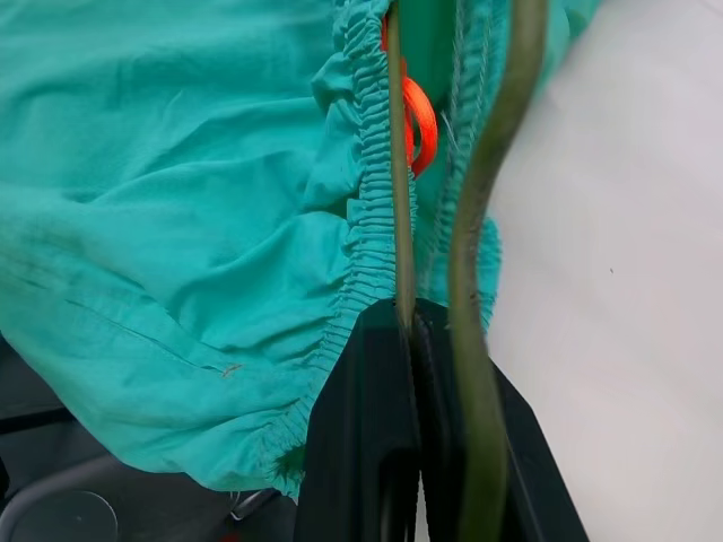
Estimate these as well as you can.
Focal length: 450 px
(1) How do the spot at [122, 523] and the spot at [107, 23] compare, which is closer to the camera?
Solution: spot at [107, 23]
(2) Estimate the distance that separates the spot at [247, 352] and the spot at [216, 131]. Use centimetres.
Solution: 8.5
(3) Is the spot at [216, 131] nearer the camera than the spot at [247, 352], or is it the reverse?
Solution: spot at [247, 352]
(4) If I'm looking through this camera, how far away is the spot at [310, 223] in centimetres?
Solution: 13.0
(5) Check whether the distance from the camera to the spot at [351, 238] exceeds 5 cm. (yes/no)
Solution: yes
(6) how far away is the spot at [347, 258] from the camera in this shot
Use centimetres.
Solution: 11.2
